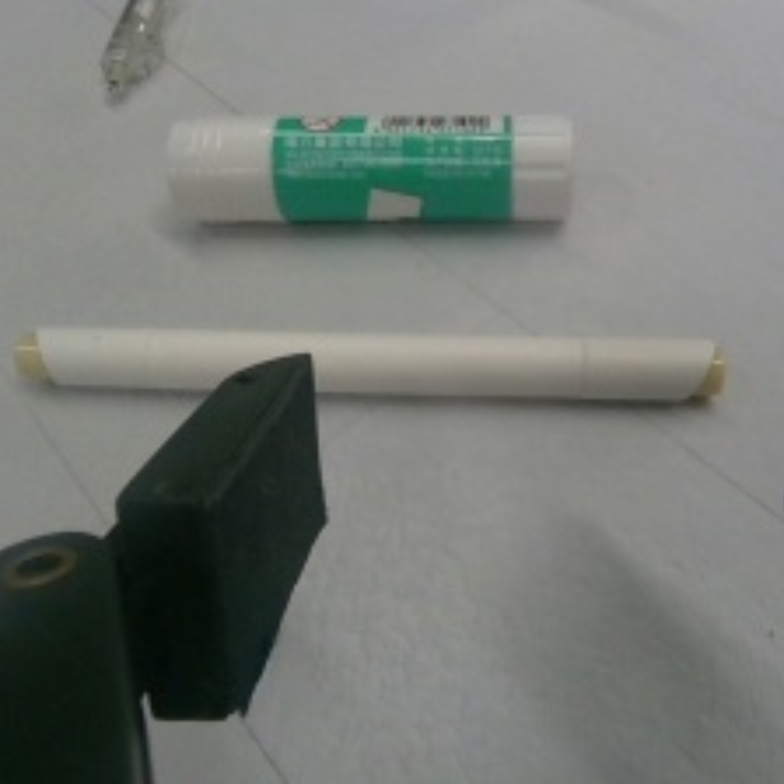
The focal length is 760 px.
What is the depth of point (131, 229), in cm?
20.0
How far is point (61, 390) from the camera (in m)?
0.167
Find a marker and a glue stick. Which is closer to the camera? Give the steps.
Marker: pixel (369, 365), depth ≈ 15.9 cm
Glue stick: pixel (369, 173), depth ≈ 18.1 cm
Comparison: 15.9 < 18.1
Closer: marker
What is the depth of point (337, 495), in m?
0.151
